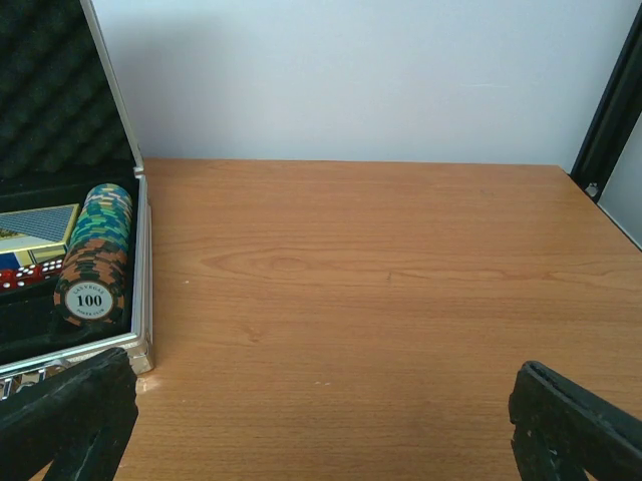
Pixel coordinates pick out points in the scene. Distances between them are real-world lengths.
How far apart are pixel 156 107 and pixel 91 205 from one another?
19.6cm

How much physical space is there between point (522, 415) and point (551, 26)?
41.5 centimetres

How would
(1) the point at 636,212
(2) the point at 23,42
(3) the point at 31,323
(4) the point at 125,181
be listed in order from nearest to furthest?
(3) the point at 31,323 < (2) the point at 23,42 < (4) the point at 125,181 < (1) the point at 636,212

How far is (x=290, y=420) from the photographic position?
0.206 metres

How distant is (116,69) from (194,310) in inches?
12.39

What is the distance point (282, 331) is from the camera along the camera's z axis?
25.5cm

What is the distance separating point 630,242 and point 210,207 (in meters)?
0.374

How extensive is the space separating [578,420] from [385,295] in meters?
0.209

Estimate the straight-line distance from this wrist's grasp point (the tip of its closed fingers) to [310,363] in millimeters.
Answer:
145

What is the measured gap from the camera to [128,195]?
335 millimetres

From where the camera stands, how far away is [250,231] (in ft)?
1.137

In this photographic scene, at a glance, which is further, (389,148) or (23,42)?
(389,148)

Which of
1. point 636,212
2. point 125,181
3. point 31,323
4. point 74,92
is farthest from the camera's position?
point 636,212

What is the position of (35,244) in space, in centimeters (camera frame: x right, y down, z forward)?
(-21.2, 0.4, 28.9)

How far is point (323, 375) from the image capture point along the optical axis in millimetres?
227

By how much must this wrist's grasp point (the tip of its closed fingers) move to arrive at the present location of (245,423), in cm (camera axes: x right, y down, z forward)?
(-4.1, 6.4, 10.9)

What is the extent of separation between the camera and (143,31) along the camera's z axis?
1.323ft

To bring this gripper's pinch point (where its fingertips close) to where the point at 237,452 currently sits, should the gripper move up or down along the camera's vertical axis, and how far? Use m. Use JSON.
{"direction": "down", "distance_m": 0.073}

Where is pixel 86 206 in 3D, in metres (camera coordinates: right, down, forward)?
(-0.184, -0.025, 0.306)

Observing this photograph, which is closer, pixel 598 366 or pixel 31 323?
pixel 598 366

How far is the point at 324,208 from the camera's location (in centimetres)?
37.7

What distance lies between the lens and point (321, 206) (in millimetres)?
380

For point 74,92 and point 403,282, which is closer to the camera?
point 403,282

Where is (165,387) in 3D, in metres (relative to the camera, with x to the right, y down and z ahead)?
(-0.089, 0.085, 0.222)

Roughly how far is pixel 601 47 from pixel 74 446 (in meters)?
0.503

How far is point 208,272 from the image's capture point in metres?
0.304

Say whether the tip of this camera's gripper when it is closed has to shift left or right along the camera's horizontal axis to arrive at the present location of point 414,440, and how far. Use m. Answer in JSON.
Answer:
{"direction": "right", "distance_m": 0.046}
